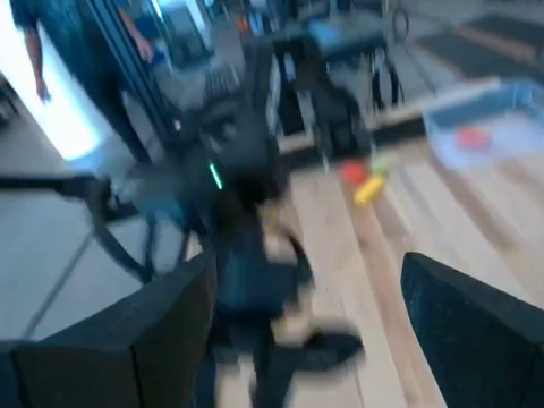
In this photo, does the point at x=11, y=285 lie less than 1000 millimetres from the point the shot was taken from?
No
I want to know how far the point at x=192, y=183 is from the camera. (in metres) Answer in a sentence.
The distance from the camera to the point at x=192, y=183 is 0.264 metres.
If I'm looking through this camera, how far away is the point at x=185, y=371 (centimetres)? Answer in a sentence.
The point at x=185, y=371 lies at roughly 8.1 centimetres from the camera.
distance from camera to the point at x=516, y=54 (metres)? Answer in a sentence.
In this image, the depth of the point at x=516, y=54 is roughly 3.183 metres.
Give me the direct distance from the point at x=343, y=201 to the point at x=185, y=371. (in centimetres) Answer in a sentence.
The vector from the point at x=343, y=201 to the point at x=185, y=371 has a length of 64.5 centimetres.
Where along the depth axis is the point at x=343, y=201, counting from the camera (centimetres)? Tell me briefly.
The point at x=343, y=201 is at a depth of 70.5 centimetres.
